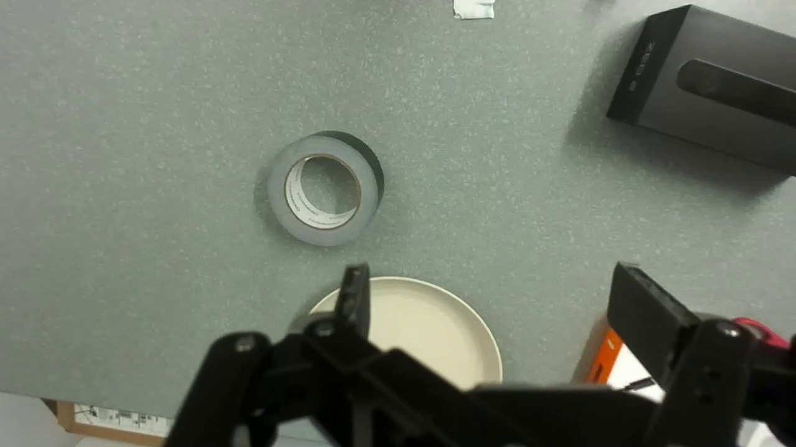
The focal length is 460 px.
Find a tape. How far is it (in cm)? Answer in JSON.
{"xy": [324, 228], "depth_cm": 48.7}
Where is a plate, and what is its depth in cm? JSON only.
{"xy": [426, 323], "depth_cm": 55.7}
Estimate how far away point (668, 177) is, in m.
0.48
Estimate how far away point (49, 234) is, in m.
0.58
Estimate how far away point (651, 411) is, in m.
0.09
